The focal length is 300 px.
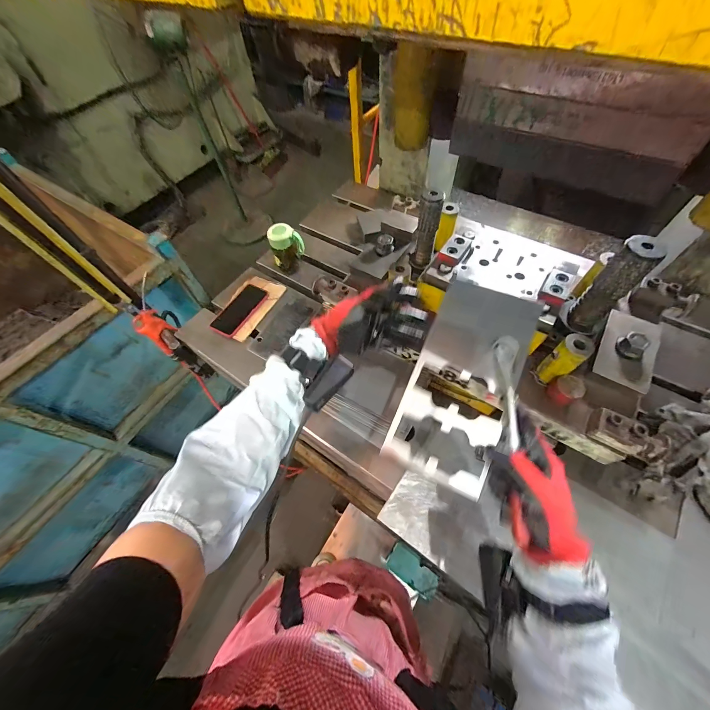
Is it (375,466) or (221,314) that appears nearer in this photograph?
(375,466)

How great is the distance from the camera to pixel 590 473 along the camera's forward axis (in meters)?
0.568

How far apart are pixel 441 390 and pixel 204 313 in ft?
2.137

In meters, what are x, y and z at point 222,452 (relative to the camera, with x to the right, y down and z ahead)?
(-0.138, 0.102, 0.312)

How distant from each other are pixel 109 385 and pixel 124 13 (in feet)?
6.560

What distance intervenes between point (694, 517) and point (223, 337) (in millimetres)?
996

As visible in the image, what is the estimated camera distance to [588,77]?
25.9 cm

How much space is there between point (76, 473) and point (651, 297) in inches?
66.15

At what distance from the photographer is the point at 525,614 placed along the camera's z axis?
11.67 inches

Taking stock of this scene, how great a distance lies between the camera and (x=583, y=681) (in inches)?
9.92

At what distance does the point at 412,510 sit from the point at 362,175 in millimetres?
1192

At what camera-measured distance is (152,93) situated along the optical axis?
185.3cm

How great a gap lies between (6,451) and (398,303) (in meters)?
1.168

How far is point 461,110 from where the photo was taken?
1.080ft

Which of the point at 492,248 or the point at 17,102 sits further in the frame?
the point at 17,102

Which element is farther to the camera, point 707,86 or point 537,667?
point 537,667

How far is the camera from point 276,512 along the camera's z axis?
1.331 metres

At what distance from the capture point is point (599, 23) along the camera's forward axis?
98mm

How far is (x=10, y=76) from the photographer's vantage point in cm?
156.3

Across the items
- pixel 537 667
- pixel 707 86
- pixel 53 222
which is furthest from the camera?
pixel 53 222

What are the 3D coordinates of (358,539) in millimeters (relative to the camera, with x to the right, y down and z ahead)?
(15, 763, 1240)

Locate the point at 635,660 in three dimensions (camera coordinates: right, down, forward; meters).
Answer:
(0.411, 0.448, 0.439)

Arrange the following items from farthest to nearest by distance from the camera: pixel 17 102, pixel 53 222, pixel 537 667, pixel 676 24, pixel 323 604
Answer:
pixel 17 102, pixel 53 222, pixel 323 604, pixel 537 667, pixel 676 24
